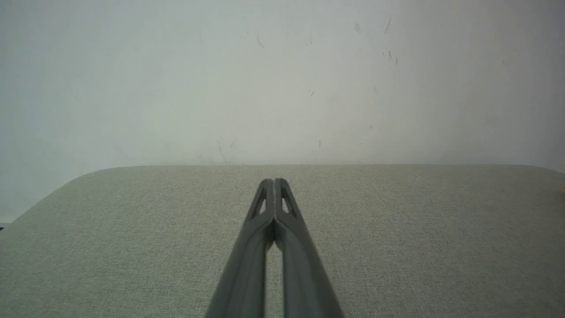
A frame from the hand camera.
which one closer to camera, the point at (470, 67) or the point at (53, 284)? The point at (53, 284)
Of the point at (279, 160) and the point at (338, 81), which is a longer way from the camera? The point at (279, 160)
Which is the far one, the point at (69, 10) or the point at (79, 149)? The point at (79, 149)
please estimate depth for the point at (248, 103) About 0.528 m
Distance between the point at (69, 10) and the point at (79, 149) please About 0.353 m
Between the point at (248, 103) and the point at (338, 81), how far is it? About 0.218 m
